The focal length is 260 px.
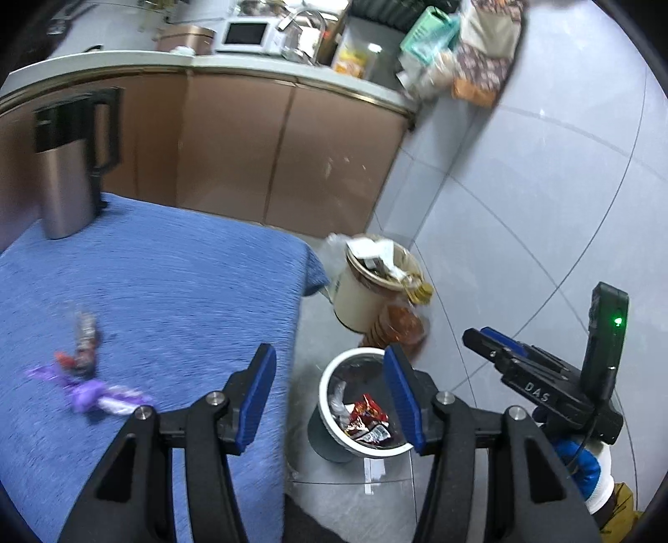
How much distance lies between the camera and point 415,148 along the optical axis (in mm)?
756

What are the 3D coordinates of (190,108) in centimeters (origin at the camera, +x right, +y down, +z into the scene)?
(-56.6, -69.7, 75.0)

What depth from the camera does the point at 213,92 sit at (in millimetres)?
722

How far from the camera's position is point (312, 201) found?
106.1 centimetres

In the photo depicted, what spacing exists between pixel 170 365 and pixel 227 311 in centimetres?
9.6

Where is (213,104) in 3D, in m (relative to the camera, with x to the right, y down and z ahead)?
(-0.459, -0.691, 0.757)

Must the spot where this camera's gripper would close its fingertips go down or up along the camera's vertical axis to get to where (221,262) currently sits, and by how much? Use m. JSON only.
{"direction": "up", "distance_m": 0.061}

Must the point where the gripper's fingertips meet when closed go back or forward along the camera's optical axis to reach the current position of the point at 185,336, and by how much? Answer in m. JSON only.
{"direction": "forward", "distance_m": 0.108}

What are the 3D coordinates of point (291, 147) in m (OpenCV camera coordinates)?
(-0.152, -0.519, 0.901)

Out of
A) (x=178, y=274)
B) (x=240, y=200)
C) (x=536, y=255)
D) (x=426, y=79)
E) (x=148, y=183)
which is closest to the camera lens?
(x=178, y=274)

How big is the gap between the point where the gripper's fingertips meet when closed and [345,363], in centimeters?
43.1

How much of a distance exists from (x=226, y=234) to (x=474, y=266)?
1.897 feet

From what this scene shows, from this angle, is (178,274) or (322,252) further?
(322,252)

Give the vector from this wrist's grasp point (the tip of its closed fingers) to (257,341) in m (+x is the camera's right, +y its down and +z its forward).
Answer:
(-0.078, 0.031, 0.133)

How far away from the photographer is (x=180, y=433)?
0.061 m

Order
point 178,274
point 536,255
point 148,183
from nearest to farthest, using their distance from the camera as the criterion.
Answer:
point 178,274, point 536,255, point 148,183

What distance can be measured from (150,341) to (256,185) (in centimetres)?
92.1

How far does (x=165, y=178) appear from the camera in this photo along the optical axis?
0.840m

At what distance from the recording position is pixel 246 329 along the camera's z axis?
271 mm

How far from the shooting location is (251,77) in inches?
27.60

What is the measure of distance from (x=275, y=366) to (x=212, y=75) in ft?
3.586

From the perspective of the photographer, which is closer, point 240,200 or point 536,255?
point 536,255

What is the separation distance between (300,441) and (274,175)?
3.155ft

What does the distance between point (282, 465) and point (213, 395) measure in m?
0.171

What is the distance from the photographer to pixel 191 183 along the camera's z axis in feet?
3.192

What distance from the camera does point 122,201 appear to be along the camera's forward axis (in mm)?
380

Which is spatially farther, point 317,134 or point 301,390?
point 317,134
